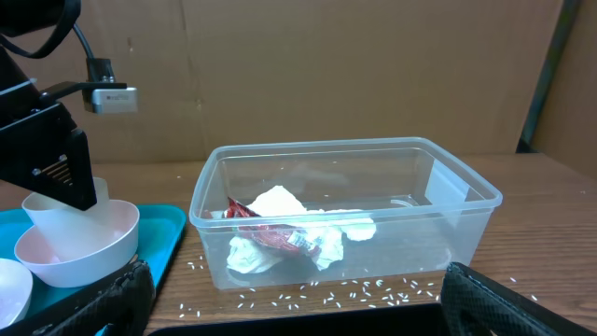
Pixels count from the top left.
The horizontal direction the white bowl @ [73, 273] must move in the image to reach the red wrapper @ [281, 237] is right.
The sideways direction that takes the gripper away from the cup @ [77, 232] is right.
